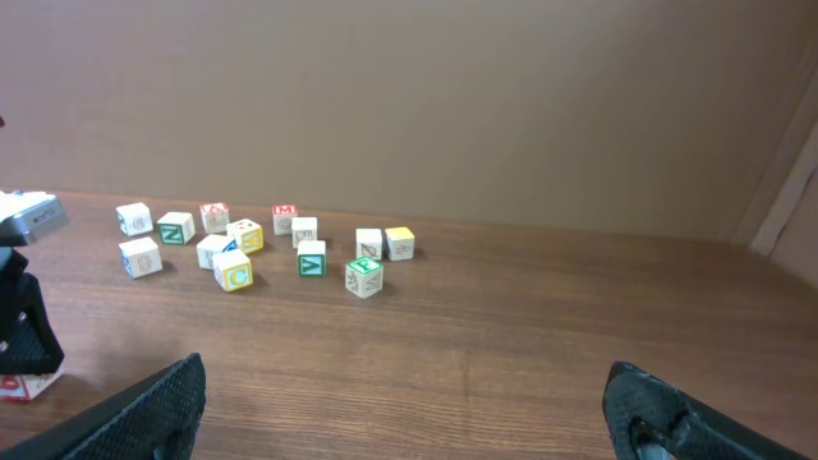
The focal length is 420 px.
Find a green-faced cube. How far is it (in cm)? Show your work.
Pixel: (311, 248)
Opposite edges: (311, 240), (311, 276)
Size in pixels = 276 - 240 = 36 px
Physical size ≈ 4.1 cm
Distance from the camera = focal length × physical size / size in pixels = 420 × 4.1 / 36 = 47.8 cm
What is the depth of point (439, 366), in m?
0.357
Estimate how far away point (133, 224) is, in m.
0.517
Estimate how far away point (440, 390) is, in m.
0.334
